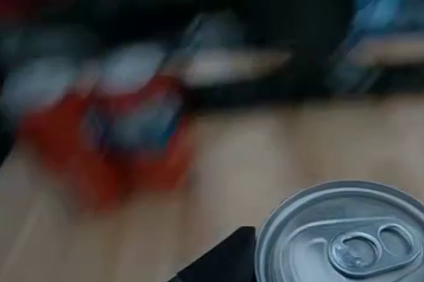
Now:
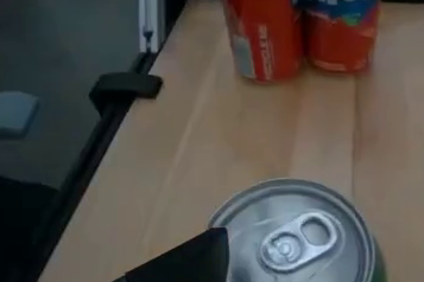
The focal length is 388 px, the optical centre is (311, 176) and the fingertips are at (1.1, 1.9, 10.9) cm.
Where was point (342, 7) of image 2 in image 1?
[148, 142]
